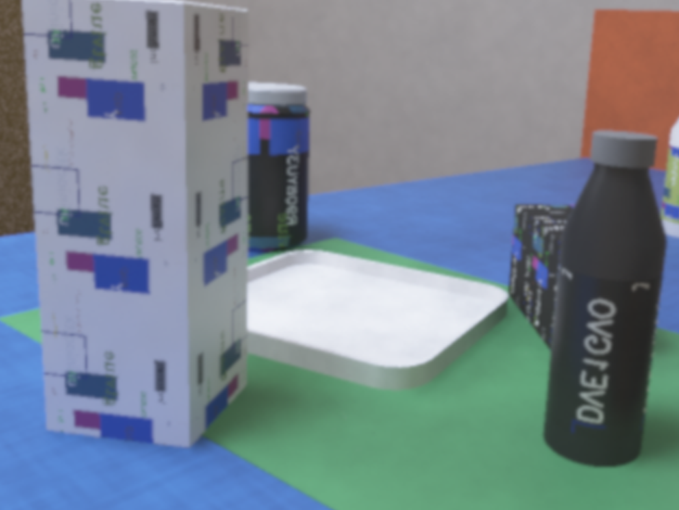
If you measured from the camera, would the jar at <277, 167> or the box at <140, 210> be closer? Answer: That's the box.
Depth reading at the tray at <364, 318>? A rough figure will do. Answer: 53 cm.
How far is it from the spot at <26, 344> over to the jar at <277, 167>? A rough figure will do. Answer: I get 25 cm.
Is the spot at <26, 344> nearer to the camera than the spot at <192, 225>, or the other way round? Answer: The spot at <192, 225> is nearer the lens.
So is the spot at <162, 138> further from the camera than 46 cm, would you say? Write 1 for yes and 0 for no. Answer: 0
